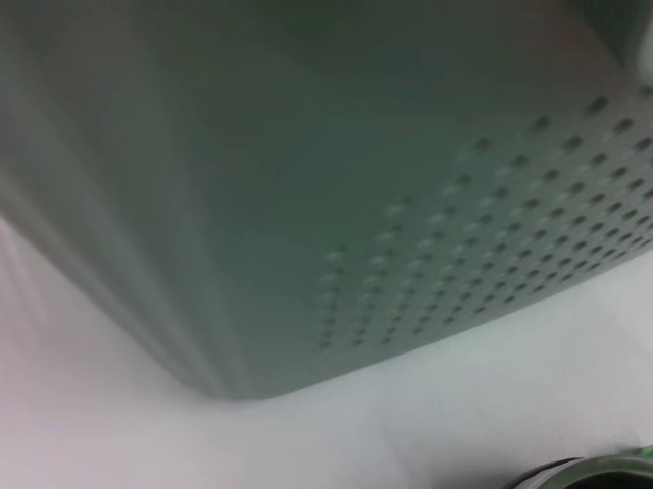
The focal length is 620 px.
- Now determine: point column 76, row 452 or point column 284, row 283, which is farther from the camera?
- Point column 76, row 452
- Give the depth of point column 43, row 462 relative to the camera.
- About 198mm
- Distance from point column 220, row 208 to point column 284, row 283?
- About 32mm
